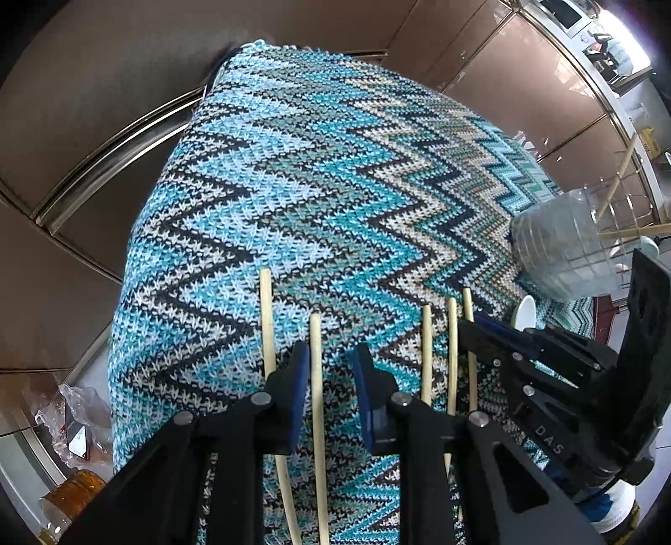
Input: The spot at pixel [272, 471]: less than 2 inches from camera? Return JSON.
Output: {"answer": false}
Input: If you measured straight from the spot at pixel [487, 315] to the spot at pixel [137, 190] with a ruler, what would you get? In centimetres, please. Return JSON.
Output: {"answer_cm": 36.5}
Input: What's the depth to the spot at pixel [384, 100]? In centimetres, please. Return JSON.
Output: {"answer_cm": 19.3}
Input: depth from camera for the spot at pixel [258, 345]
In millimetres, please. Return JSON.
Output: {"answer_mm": 119}
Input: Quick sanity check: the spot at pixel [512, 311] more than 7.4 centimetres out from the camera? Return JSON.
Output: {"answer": true}
